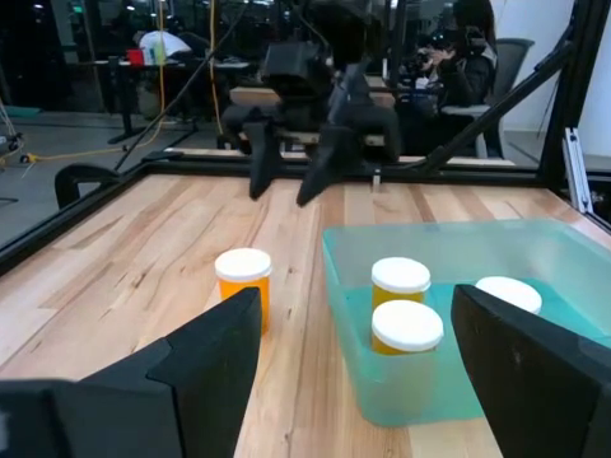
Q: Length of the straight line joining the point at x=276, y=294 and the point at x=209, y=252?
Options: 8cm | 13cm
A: 13cm
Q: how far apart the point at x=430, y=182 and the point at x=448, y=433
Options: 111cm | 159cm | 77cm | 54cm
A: 54cm
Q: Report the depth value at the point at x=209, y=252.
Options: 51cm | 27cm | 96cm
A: 51cm
